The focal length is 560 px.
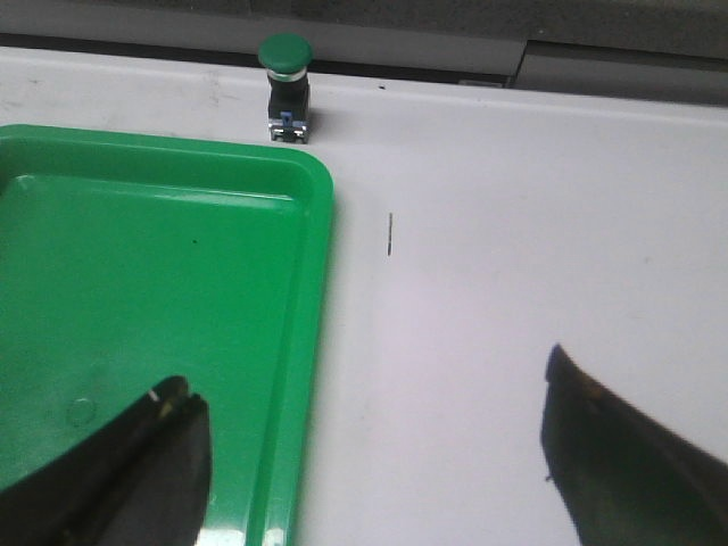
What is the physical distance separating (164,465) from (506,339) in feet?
0.99

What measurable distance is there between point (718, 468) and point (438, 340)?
0.29 metres

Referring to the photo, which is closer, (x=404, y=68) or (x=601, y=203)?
(x=601, y=203)

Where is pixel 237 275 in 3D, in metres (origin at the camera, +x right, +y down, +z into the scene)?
(-0.083, 0.011, 0.378)

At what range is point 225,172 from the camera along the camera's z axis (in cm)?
40.5

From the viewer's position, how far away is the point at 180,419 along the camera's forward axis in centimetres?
10.1

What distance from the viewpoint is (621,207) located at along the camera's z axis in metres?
0.43

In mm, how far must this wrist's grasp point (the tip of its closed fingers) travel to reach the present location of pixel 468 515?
228

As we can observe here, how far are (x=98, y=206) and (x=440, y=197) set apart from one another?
0.822 ft

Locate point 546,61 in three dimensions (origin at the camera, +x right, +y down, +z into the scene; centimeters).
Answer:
(15.8, -16.8, 47.9)

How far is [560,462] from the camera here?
4.16 inches

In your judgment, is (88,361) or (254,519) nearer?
(254,519)

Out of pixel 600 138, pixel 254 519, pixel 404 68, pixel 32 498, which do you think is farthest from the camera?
pixel 404 68

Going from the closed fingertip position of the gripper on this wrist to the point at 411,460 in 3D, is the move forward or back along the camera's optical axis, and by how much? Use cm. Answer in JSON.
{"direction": "forward", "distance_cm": 20.7}

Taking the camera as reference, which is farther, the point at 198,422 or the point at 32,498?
the point at 198,422

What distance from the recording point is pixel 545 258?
0.40 meters

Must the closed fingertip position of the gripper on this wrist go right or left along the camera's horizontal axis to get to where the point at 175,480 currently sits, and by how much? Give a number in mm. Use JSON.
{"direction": "left", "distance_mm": 35}

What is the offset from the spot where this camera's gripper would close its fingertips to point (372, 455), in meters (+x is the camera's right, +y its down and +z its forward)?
(0.004, 0.080, 0.206)

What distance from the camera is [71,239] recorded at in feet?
1.27

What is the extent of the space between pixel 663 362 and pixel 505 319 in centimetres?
10.3

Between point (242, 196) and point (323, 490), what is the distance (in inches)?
8.42

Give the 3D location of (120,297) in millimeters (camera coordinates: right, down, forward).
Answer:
(-156, 24, 365)

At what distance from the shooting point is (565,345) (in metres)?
0.37

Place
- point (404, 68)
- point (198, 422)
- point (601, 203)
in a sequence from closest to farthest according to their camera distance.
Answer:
point (198, 422)
point (601, 203)
point (404, 68)

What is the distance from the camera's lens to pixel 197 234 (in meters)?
0.40

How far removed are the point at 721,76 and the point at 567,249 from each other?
8.98 inches

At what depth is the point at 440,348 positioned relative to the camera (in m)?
0.36
